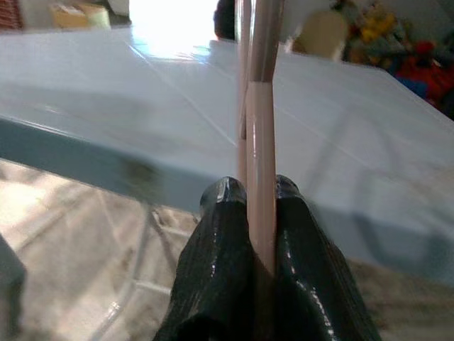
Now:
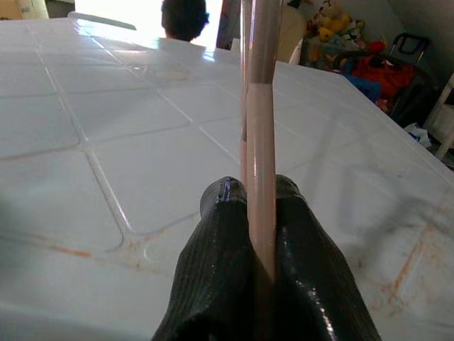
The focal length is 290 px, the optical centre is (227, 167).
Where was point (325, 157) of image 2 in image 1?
[368, 124]
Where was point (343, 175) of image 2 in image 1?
[383, 135]
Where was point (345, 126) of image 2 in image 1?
[386, 107]
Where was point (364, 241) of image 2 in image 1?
[397, 168]
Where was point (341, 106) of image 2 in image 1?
[383, 94]
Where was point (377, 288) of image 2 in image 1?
[404, 188]
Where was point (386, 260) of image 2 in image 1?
[412, 177]
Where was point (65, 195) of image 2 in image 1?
[202, 127]
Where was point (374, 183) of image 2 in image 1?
[408, 141]
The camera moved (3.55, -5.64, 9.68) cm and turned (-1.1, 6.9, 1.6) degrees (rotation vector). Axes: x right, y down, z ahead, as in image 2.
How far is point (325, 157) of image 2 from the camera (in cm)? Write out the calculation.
Same point in image 1: (368, 124)
Lens distortion: small
Without the rotation = (368, 124) rotated by (1.1, -6.9, -1.6) degrees = (326, 117)
Disparity in y = 117 - 157 = -40 px
Pixels from centre = 117 - 167 = -50 px
Depth = (focal length * move down - pixels from centre * move ahead) / disparity = (290 * (-5.64) - (-50) * 9.68) / (-40) = (-1635.6 - (-484)) / (-40) = -1151.6 / (-40) = 28.8 cm
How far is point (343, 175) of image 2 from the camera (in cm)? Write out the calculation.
Same point in image 1: (383, 135)
Lens distortion: small
Without the rotation = (383, 135) rotated by (1.1, -6.9, -1.6) degrees = (340, 128)
Disparity in y = 128 - 175 = -47 px
Pixels from centre = 128 - 167 = -39 px
Depth = (focal length * move down - pixels from centre * move ahead) / disparity = (290 * (-5.64) - (-39) * 9.68) / (-47) = (-1635.6 - (-377.52)) / (-47) = -1258.08 / (-47) = 26.8 cm
